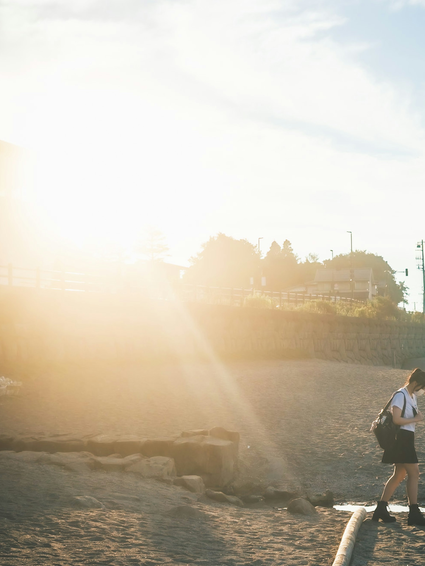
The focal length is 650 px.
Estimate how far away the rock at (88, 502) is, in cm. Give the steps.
Edge pixels: (73, 500), (103, 503)
Physical size ≈ 31.0 cm
Size in the image = sqrt((103 - 73)^2 + (503 - 500)^2) = 30 px
Depth = focal length * physical size / size in the image = 650 * 31.0 / 30 = 671.7 cm
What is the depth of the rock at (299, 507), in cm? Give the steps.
Edge pixels: (286, 506), (315, 511)
Physical size ≈ 36.5 cm
Size in the image = sqrt((315 - 286)^2 + (511 - 506)^2) = 29 px
Depth = focal length * physical size / size in the image = 650 * 36.5 / 29 = 818.1 cm
